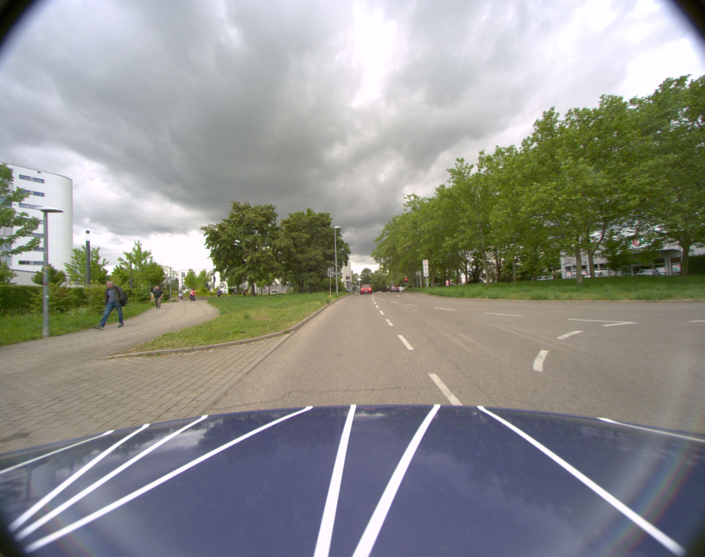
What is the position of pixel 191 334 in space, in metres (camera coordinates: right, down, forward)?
(-4.84, 1.60, 7.37)

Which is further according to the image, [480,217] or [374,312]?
[480,217]

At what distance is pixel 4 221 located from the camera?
745cm

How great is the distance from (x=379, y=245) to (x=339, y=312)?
34.7m

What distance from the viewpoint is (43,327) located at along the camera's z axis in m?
9.12

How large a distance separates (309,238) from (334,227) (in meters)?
4.61

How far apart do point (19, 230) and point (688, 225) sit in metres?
32.8

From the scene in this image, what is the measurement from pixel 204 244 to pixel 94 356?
18880 millimetres

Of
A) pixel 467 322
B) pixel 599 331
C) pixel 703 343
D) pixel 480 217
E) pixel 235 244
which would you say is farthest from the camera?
pixel 235 244

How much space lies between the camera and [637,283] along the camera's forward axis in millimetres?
20190

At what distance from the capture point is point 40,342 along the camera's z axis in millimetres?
7388

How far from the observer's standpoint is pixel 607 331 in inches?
288

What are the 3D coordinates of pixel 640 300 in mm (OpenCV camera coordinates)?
(14231, 961, 12287)

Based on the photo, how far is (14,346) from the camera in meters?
6.91

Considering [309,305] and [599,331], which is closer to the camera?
[599,331]

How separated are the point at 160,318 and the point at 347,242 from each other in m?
25.6

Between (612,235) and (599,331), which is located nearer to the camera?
(599,331)

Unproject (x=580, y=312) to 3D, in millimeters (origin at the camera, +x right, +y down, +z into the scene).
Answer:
(10171, 1393, 11130)

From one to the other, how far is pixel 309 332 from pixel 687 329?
446 inches

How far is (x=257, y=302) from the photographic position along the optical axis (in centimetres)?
1820

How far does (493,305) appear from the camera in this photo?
14715mm

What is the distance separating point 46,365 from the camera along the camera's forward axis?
5322 millimetres

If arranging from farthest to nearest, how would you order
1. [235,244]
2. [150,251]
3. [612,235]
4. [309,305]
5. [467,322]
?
[612,235] → [150,251] → [235,244] → [309,305] → [467,322]
